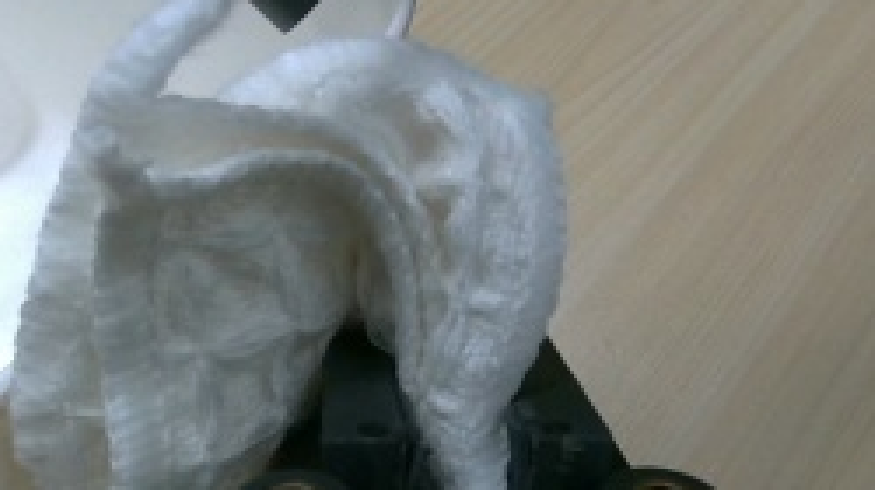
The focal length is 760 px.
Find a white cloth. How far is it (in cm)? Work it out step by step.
Location: (281, 208)
Endpoints: (19, 339), (550, 312)
Size in pixels = sqrt((550 - 19)^2 + (339 - 312)^2) = 532 px
True size: about 6.4 cm
Distance = focal length * true size / size in pixels = 760 * 6.4 / 532 = 9.1 cm
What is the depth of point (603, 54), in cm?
32.3
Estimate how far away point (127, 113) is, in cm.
8.6
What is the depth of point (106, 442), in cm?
9.4
